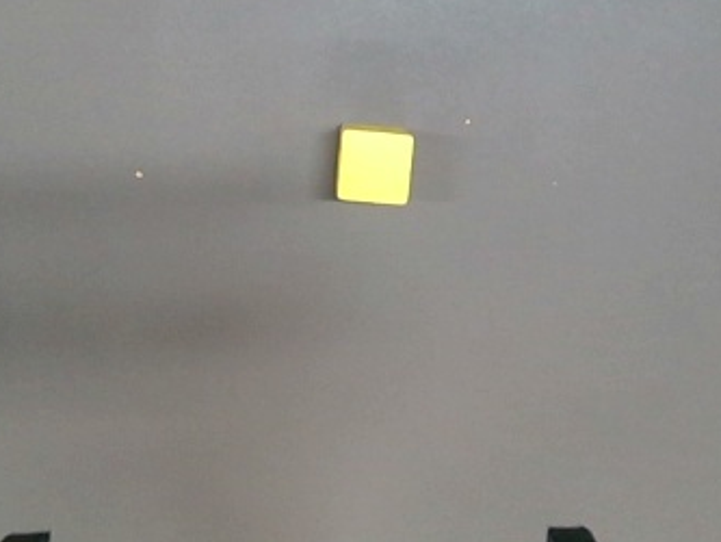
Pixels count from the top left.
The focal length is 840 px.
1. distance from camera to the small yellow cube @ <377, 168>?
584 mm
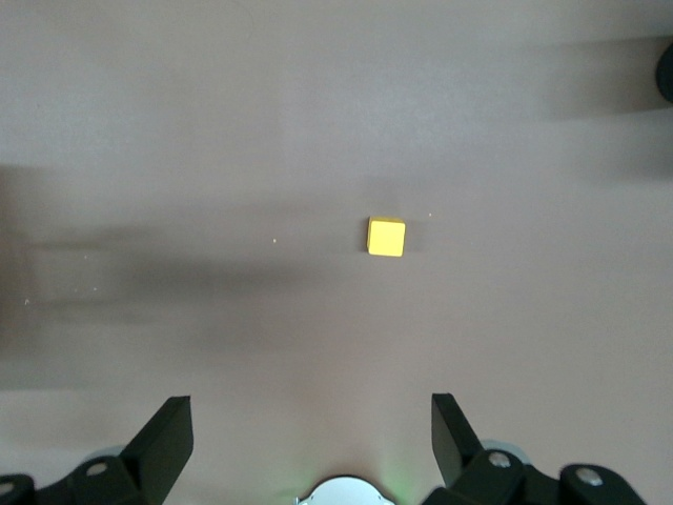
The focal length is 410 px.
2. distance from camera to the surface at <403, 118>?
598 mm
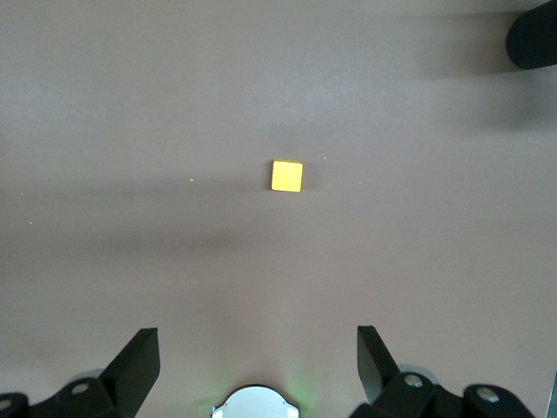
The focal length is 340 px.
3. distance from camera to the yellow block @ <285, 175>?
581 mm
